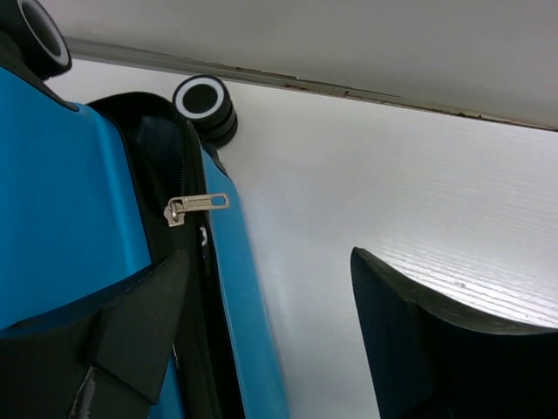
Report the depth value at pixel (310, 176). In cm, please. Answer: Close to 31.8 cm.
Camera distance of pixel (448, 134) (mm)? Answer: About 294 mm from the camera.
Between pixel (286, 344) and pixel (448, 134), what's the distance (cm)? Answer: Straight line: 22.4 cm.
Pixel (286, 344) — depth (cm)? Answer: Somewhere near 28.3 cm.
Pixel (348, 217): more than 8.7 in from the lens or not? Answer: yes
